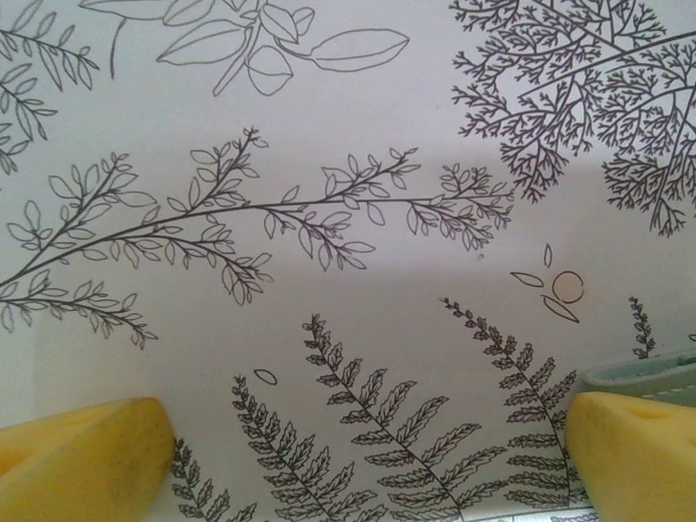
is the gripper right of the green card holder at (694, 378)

No.

